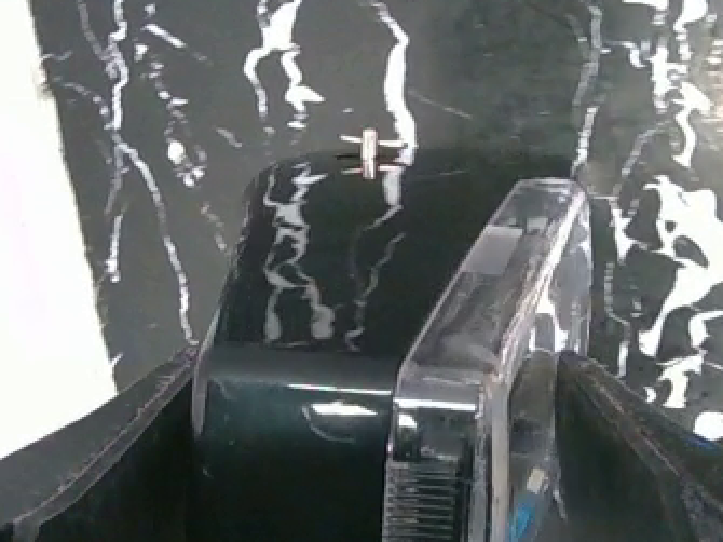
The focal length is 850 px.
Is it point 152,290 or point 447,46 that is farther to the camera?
point 152,290

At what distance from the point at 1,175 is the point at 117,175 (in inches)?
2.48

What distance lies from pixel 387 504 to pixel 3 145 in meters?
0.314

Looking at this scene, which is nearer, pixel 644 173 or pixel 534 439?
pixel 534 439

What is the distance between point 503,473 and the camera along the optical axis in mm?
120

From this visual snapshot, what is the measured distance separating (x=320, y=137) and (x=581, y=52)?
9.8 cm

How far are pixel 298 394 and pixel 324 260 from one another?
1.59 inches

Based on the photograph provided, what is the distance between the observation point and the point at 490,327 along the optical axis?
127 millimetres

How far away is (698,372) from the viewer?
275 mm

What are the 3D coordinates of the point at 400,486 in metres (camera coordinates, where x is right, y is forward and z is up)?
(0.005, 0.112, -0.029)

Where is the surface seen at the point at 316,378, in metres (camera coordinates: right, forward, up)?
(-0.006, 0.115, -0.015)

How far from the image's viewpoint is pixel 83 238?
0.356 meters

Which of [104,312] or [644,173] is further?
[104,312]

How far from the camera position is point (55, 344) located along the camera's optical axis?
371mm

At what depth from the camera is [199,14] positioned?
325 mm

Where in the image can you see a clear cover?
(372, 435)

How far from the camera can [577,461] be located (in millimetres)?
130

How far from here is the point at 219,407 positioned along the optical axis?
0.382ft
